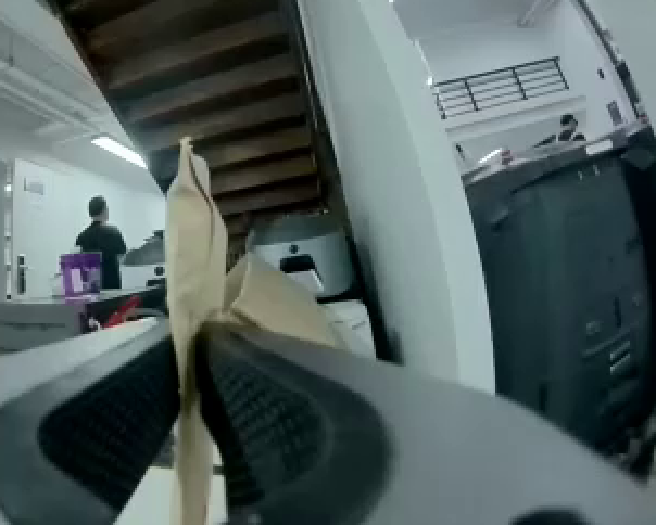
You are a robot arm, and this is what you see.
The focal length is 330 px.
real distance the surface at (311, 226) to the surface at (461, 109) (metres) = 5.96
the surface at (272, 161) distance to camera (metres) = 2.37
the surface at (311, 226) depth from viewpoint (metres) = 1.67
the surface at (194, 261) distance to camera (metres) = 0.10
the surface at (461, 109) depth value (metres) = 6.22
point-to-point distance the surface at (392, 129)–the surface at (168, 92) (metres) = 1.48
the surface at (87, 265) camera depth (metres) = 1.00
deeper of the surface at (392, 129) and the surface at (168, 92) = surface at (168, 92)
